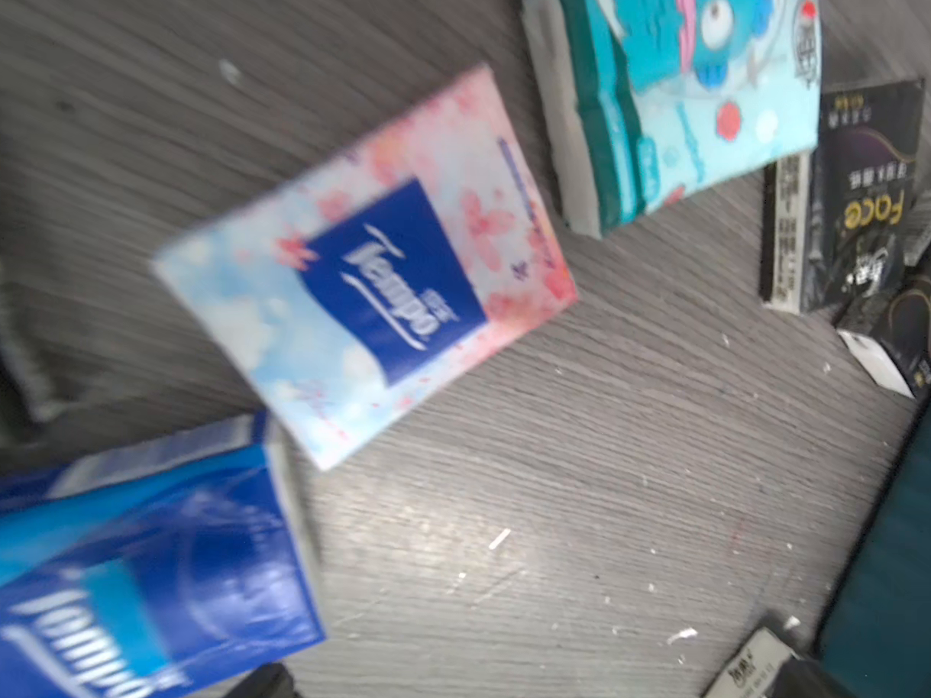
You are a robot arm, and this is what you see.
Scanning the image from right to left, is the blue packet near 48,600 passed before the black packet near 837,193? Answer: No
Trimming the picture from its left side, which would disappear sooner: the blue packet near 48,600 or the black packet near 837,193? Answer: The blue packet
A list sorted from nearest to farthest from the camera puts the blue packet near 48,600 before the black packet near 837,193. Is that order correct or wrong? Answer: Correct
